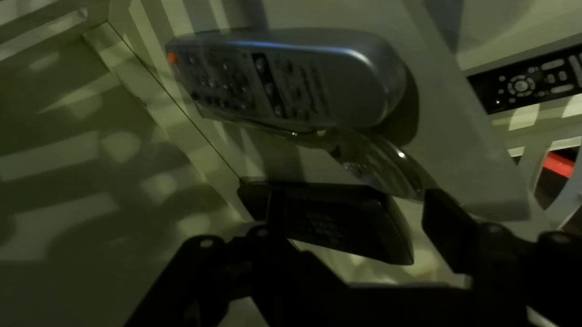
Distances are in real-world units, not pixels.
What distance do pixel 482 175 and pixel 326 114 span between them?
0.244 feet

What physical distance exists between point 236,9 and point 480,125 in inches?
5.22

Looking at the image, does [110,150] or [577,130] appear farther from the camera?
[577,130]

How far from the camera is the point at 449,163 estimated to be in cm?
16.0

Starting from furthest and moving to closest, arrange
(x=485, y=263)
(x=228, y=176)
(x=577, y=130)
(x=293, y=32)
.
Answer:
(x=577, y=130) > (x=228, y=176) > (x=293, y=32) > (x=485, y=263)

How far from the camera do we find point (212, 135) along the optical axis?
0.986ft

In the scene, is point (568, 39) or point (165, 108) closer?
point (165, 108)

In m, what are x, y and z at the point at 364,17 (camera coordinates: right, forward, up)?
(0.030, 0.141, 0.059)

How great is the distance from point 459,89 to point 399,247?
0.322ft

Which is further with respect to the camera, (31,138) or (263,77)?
(31,138)

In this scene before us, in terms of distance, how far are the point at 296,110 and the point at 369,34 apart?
4.7cm

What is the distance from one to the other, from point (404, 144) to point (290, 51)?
7.2 cm

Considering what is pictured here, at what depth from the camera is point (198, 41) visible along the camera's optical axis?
195 mm

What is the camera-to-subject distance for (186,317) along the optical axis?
0.277 ft

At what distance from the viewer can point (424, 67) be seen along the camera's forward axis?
138 millimetres

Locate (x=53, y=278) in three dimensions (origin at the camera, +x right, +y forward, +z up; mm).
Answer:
(-167, 244, -81)

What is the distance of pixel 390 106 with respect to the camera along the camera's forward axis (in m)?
0.134

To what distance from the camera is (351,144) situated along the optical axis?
0.180 meters

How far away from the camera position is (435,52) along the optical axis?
134 mm

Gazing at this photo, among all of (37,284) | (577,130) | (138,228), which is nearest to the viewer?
(37,284)

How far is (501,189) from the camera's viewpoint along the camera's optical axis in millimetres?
152

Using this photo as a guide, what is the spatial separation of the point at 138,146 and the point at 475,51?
0.399 m

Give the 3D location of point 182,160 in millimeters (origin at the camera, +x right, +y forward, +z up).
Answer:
(-96, 306, 2)
